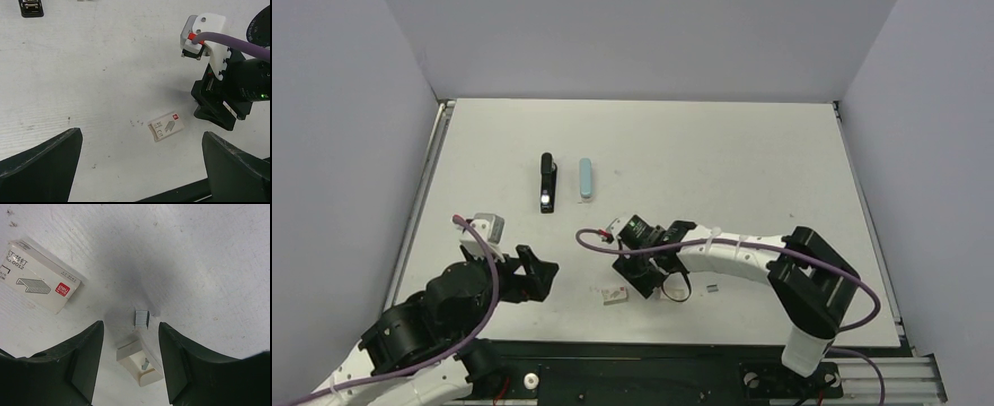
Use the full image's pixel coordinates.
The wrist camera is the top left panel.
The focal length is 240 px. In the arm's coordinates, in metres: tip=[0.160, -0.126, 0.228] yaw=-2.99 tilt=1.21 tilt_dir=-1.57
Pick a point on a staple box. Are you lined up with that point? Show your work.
Staple box: at (164, 126)
Where the gripper would land if lowered straight down: (92, 160)
Gap right in the picture: about 0.108 m
Gap up in the picture: about 0.056 m
Picture right, in the arm's axes = (cos(yaw), sin(yaw)) = (cos(-2.99), sin(-2.99)) = (-0.989, -0.151)
Picture up, in the arm's axes = (-sin(yaw), cos(yaw)) = (0.151, -0.989)
Move = gap right * picture right + gap up * picture up = 0.108 * (-0.989, -0.151) + 0.056 * (0.151, -0.989) = (-0.098, -0.072) m
Target = tip + move = (0.160, -0.126) + (-0.098, -0.072) = (0.062, -0.198) m
Distance to move = sqrt((-0.098)^2 + (-0.072)^2) = 0.122 m
Lined up (within 0.02 m)? 0.122 >= 0.02, so no
